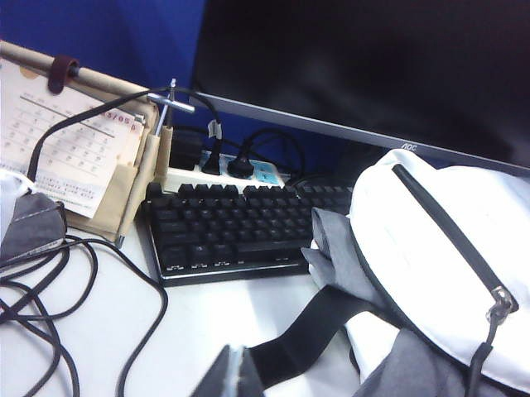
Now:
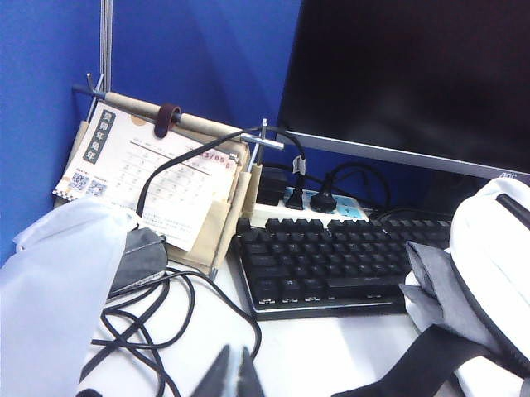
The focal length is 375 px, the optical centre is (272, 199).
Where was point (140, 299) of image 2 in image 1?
[35, 269]
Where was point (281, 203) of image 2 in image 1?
[197, 167]
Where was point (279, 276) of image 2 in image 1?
[188, 242]
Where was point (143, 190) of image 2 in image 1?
[35, 151]
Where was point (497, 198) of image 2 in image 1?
[393, 168]
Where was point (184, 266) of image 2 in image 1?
[86, 233]
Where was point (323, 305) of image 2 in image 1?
[232, 269]
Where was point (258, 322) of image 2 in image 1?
[166, 289]
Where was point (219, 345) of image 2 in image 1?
[123, 313]
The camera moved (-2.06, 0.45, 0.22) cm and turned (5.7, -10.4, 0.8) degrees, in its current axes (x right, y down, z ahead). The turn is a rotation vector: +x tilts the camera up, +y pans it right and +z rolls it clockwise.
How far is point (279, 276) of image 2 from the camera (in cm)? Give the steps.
Same point in image 1: (188, 242)
Lens distortion: small
Without the rotation = (188, 242) rotated by (-5.7, 10.4, -0.8) degrees = (258, 280)
Disparity in x = 258 − 279 = -21 px
Pixels from centre = 258 − 272 = -14 px
Depth = (focal length × move right − pixels from centre × move ahead) / disparity = (375 × (-2.06) − (-14) × 0.22) / (-21) = (-772.5 − (-3.08)) / (-21) = -769.42 / (-21) = 36.6 cm
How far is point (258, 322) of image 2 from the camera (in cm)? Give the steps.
Same point in image 1: (166, 289)
Lens distortion: small
Without the rotation = (166, 289) rotated by (-5.7, 10.4, -0.8) degrees = (236, 327)
Disparity in x = 236 − 258 = -22 px
Pixels from centre = 236 − 272 = -36 px
Depth = (focal length × move right − pixels from centre × move ahead) / disparity = (375 × (-2.06) − (-36) × 0.22) / (-22) = (-772.5 − (-7.92)) / (-22) = -764.58 / (-22) = 34.8 cm
